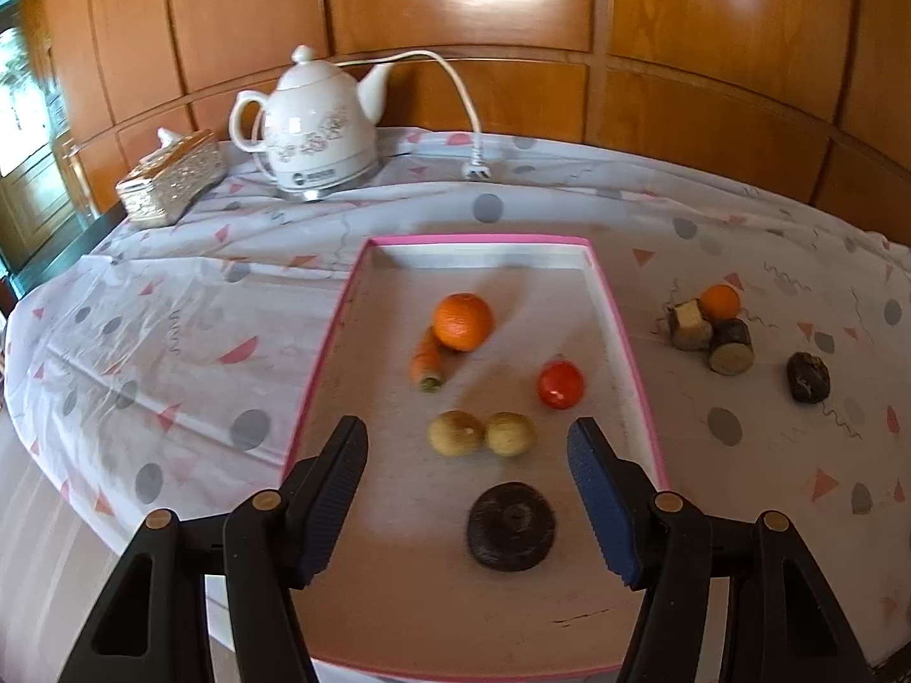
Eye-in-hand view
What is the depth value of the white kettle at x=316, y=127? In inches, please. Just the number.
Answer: 15.8
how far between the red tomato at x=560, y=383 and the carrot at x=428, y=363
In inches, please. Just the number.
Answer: 3.1
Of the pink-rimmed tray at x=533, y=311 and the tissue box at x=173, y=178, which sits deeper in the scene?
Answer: tissue box
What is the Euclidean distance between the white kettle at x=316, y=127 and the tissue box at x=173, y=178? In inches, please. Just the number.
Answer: 11.0
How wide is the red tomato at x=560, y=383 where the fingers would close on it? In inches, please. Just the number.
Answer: 1.1
